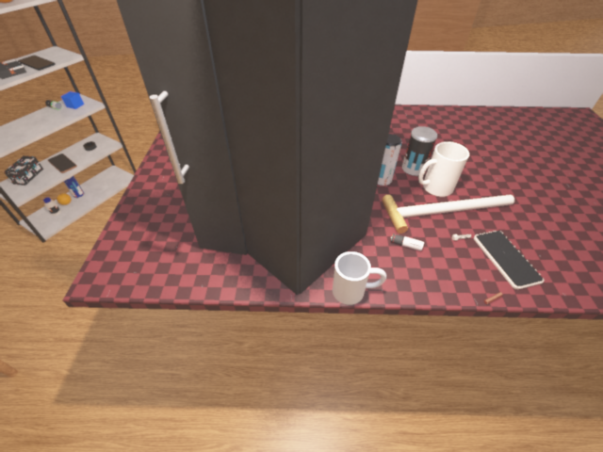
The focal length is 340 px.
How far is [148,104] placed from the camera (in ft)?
8.26

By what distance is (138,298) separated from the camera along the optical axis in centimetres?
68.6

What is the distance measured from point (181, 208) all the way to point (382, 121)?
1.799 feet

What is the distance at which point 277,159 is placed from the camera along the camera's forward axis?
47.9 cm

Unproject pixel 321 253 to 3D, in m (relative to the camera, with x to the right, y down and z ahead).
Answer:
(0.040, 0.055, 0.668)

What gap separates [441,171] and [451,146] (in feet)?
0.27

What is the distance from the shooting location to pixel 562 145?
107.1 centimetres

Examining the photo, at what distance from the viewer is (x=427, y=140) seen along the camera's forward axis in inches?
34.38

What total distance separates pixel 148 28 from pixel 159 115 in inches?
4.27

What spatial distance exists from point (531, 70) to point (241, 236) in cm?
114.5

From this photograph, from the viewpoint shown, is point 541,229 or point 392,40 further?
point 541,229

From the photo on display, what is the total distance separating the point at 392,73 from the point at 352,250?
0.39 metres

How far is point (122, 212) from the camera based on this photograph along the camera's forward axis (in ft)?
2.81

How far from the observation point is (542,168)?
991 millimetres

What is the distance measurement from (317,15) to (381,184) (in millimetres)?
622

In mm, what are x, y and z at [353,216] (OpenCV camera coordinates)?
(106, -20, 689)

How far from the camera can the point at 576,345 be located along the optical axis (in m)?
1.27

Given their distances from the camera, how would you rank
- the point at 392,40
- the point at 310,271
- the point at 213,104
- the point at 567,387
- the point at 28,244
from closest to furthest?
1. the point at 392,40
2. the point at 213,104
3. the point at 310,271
4. the point at 567,387
5. the point at 28,244

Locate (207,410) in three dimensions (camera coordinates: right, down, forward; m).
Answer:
(-0.307, 0.604, 1.113)

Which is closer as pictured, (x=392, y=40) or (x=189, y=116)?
(x=392, y=40)

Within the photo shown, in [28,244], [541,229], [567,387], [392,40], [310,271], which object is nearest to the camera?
[392,40]

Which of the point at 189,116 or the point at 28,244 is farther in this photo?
the point at 28,244

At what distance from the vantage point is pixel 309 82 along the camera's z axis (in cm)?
38.5
